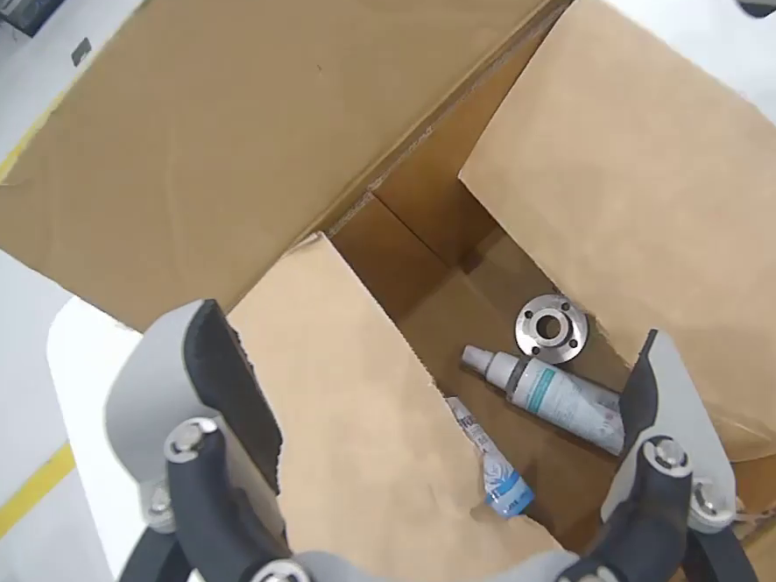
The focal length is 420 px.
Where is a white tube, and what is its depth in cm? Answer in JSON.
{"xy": [546, 391], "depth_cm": 29.9}
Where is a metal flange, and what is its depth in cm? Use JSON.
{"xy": [550, 326], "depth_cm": 32.1}
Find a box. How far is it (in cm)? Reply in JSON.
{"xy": [291, 67], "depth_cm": 18.9}
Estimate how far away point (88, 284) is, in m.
0.209
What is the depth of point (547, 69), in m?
0.230
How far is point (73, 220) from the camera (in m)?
0.190
